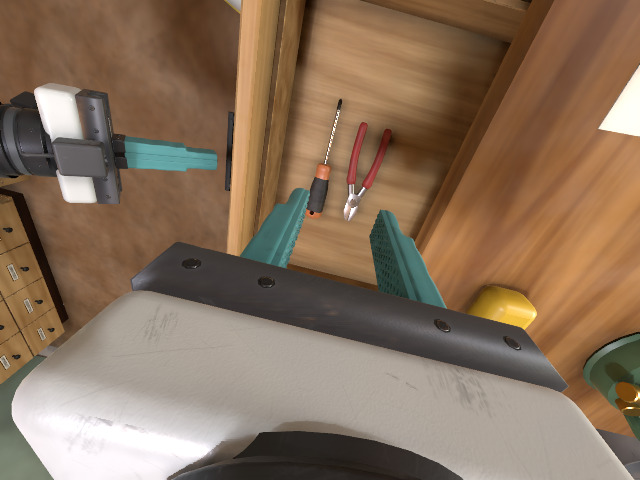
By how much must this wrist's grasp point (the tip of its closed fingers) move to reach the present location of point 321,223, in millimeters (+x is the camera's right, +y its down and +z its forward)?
(-12, -15, 329)

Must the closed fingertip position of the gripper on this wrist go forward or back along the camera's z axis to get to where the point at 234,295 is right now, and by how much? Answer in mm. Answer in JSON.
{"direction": "back", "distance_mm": 122}

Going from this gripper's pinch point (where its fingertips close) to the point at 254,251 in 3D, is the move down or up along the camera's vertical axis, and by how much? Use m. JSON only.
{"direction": "down", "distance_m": 0.023}

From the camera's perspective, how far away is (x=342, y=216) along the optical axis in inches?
19.74

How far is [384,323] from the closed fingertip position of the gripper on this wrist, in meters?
0.124

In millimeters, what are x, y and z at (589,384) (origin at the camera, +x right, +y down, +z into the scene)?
(400, 214, 376)

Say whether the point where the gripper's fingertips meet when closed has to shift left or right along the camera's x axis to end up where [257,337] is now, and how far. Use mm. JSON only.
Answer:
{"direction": "left", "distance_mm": 28}

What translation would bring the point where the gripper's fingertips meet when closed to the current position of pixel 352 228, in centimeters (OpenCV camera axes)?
(5.1, -0.5, 32.8)

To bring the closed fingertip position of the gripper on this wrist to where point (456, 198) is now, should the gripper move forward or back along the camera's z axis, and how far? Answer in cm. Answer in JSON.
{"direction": "forward", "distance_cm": 8.3}

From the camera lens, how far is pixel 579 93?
0.215 meters

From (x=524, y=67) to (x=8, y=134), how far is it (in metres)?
0.447

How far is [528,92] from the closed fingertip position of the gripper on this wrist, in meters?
0.200

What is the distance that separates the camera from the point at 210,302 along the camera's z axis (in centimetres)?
6.0

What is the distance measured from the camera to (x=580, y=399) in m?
0.402

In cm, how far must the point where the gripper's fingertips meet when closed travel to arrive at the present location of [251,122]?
17.7

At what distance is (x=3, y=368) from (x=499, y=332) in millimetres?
2350

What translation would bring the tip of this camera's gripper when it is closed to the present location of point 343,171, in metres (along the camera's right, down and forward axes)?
(0.028, -0.106, 0.275)

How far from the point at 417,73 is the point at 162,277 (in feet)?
1.472

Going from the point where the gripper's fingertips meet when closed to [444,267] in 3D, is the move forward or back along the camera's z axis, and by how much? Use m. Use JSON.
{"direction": "forward", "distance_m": 0.125}

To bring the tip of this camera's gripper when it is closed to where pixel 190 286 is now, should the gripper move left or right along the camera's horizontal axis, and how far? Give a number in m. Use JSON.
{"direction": "left", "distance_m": 0.046}
